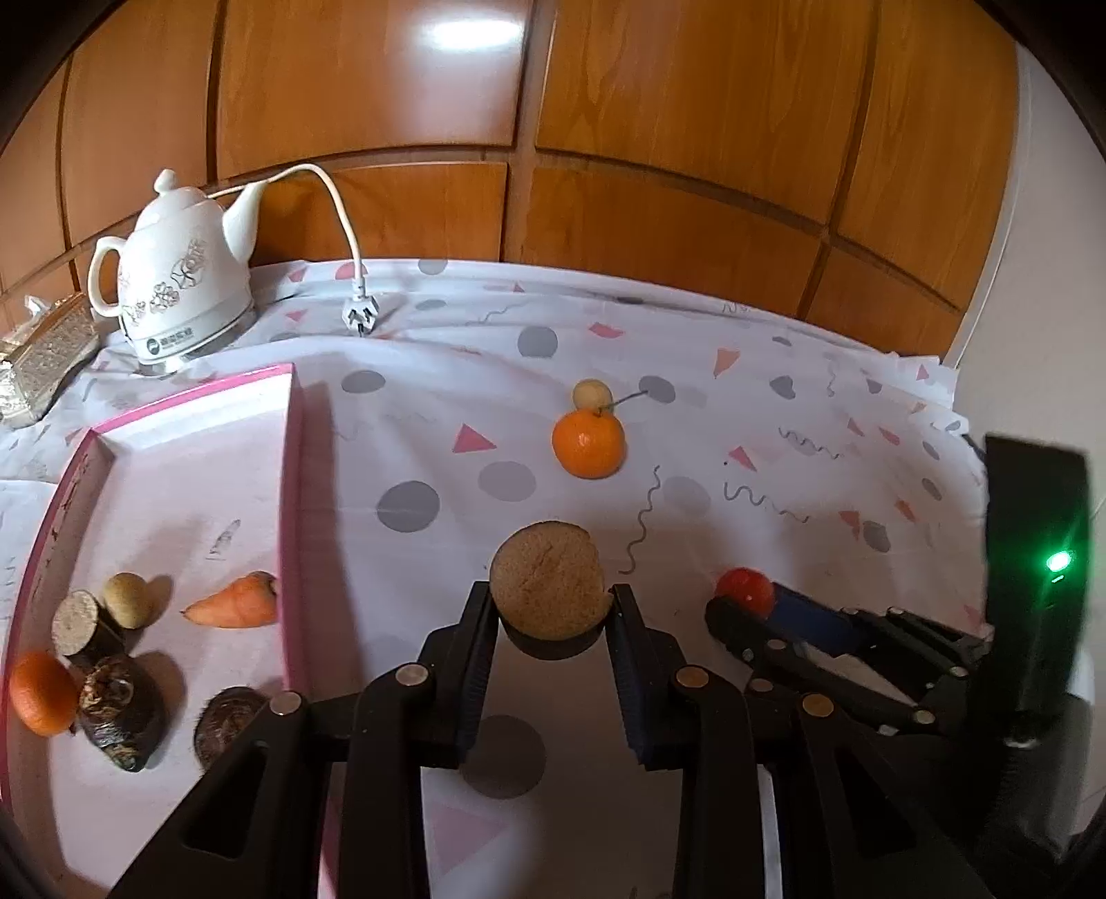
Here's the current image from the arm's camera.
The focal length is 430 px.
Is the orange at pixel (589, 441) narrow enough to be grasped by fingers that can open only to 5.2 centimetres? (Y/N)

Y.

Which direction, right or left, gets the pink-walled tray at pixel (213, 466) over to the tomato at pixel (743, 585)?

right

For the pink-walled tray at pixel (213, 466) to end up at the orange at pixel (589, 441), does it shift right or left?

right

The tomato at pixel (743, 585) remains still. In the picture, must the orange at pixel (589, 441) travel down or up to get to it?

down

